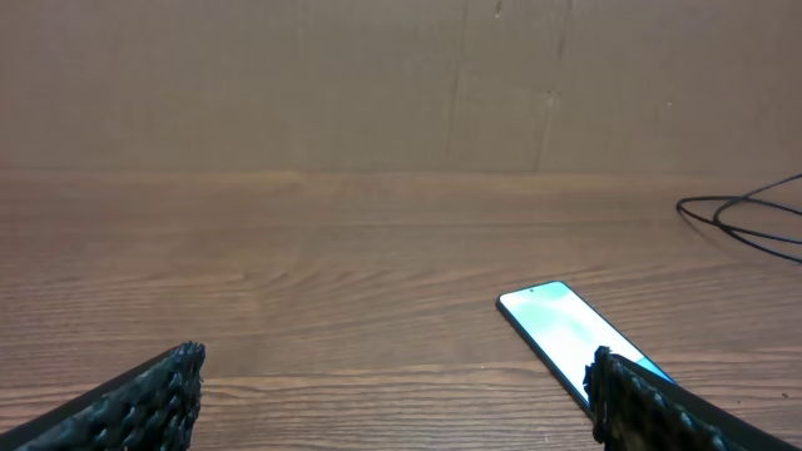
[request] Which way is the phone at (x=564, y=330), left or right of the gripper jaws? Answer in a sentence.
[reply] To center on the phone at (x=564, y=330), the arm must translate right.
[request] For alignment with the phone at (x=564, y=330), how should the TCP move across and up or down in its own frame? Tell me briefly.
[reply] Move 134 millimeters to the right and 152 millimeters down.
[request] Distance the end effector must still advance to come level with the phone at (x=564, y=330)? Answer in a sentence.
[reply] Counting only the direction the gripper points, the phone at (x=564, y=330) is ahead of the jaw tips by 193 millimeters.
